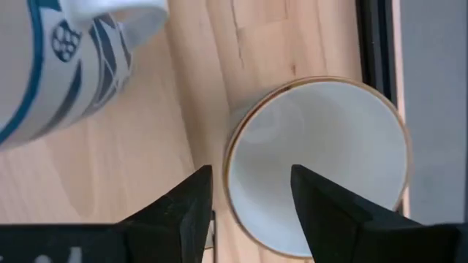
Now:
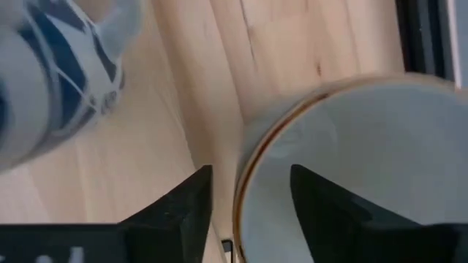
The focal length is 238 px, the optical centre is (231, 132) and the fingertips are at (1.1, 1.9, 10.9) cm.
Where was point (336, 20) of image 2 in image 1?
[309, 29]
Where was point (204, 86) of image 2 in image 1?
[198, 77]
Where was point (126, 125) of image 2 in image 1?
[132, 106]
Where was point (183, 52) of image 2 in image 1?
[182, 46]
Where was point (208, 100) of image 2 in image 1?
[201, 89]
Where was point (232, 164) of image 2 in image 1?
[219, 147]
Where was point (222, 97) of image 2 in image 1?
[213, 87]
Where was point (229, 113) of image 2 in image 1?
[218, 102]
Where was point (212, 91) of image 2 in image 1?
[205, 82]
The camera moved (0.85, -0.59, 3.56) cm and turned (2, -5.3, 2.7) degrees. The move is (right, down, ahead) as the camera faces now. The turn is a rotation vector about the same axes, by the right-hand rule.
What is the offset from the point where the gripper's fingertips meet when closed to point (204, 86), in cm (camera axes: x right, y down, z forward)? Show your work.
In image 1: (198, 77)
Lens distortion: small
Corrected for the turn = (198, 77) rotated by (-2, 5.3, -2.7) degrees = (218, 87)
Parallax in x = 218 - 204 = 14 px
Pixels from centre = 218 - 231 = -13 px
Depth = (focal length * move right - pixels from centre * move ahead) / parallax = (238 * 0.85 - (-13) * 3.56) / 14 = (202.3 - (-46.28)) / 14 = 248.58 / 14 = 17.8 cm
Right of the camera = (x - centre x) * depth / focal length = (204 - 231) * 17.8 / 238 = -2.0 cm
Down from the camera = (y - centre y) * depth / focal length = (86 - 132) * 17.8 / 238 = -3.4 cm
From the fingertips = (right, down, depth) - fingertips = (-2.0, -3.4, 17.8) - (1.1, 1.9, 10.9) = (-3.1, -5.3, 6.9) cm
Would closing now pinch that exact spot? no
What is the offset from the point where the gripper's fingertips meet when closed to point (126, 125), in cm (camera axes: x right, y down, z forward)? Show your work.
In image 1: (132, 106)
Lens distortion: small
Corrected for the turn = (132, 106) rotated by (-2, 5.3, -2.7) degrees = (156, 119)
Parallax in x = 156 - 126 = 30 px
Pixels from centre = 156 - 231 = -75 px
Depth = (focal length * move right - pixels from centre * move ahead) / parallax = (238 * 0.85 - (-75) * 3.56) / 30 = (202.3 - (-267)) / 30 = 469.3 / 30 = 15.6 cm
Right of the camera = (x - centre x) * depth / focal length = (126 - 231) * 15.6 / 238 = -6.9 cm
Down from the camera = (y - centre y) * depth / focal length = (125 - 132) * 15.6 / 238 = -0.5 cm
From the fingertips = (right, down, depth) - fingertips = (-6.9, -0.5, 15.6) - (1.1, 1.9, 10.9) = (-8.0, -2.4, 4.7) cm
Would closing now pinch that exact spot? no
